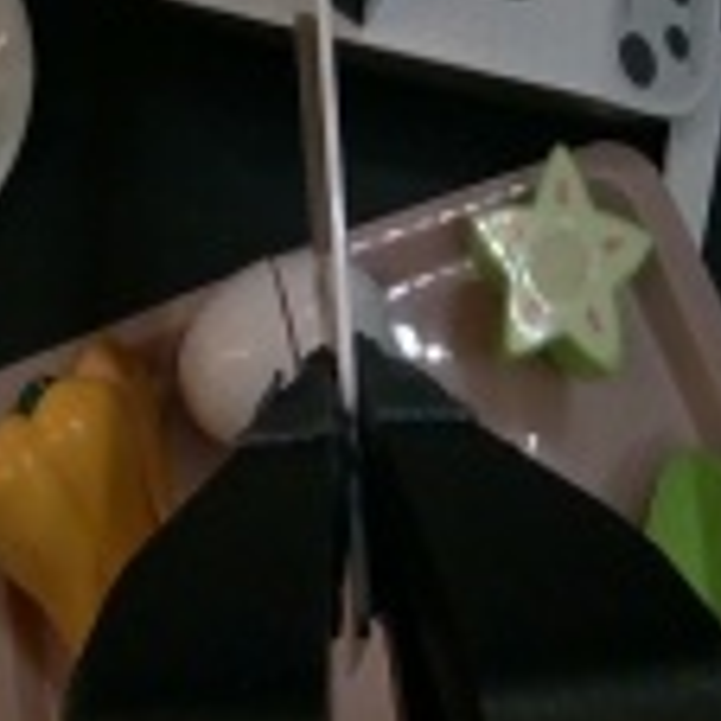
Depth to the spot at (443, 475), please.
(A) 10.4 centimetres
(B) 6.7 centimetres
A
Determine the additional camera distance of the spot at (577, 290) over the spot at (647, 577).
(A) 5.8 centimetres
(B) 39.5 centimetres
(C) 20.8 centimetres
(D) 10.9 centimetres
C
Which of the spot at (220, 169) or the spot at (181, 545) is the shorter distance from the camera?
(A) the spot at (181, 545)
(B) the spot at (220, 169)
A
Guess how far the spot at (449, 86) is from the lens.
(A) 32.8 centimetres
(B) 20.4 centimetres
A
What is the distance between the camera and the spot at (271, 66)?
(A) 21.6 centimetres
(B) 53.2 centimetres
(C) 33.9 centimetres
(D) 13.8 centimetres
C
